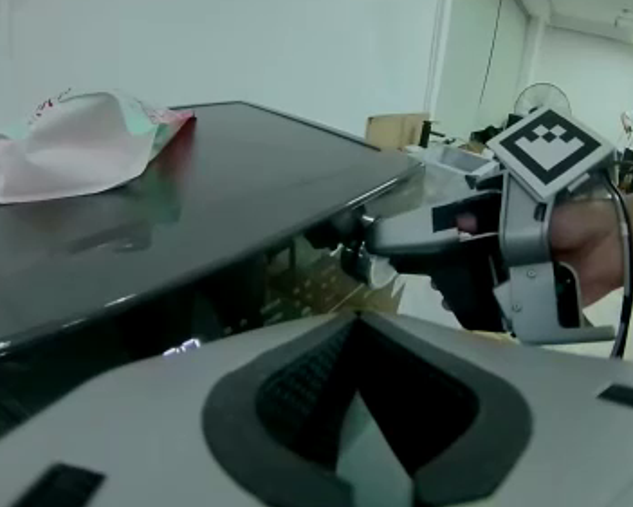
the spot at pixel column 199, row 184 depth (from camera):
22 cm.
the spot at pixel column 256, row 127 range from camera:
37 cm.
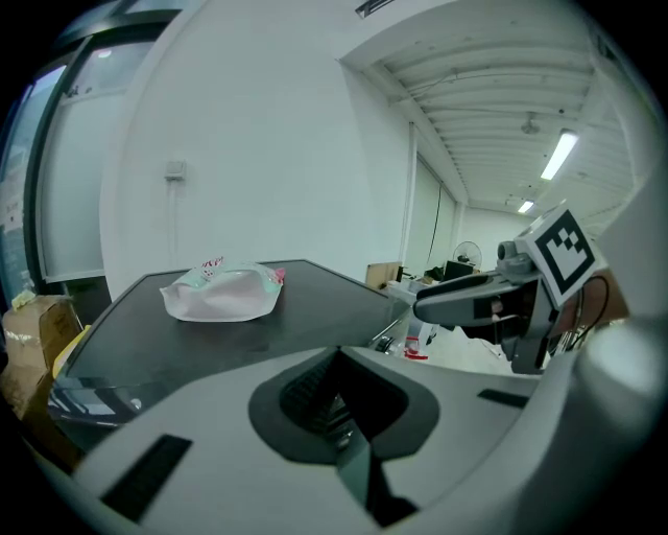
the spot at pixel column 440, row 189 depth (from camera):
269 cm.
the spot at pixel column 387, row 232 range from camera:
150 cm.
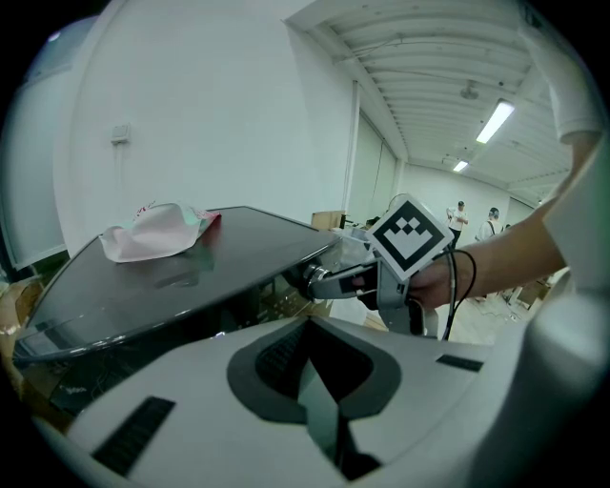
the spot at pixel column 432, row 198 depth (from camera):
333 cm.
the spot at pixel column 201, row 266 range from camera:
17 cm.
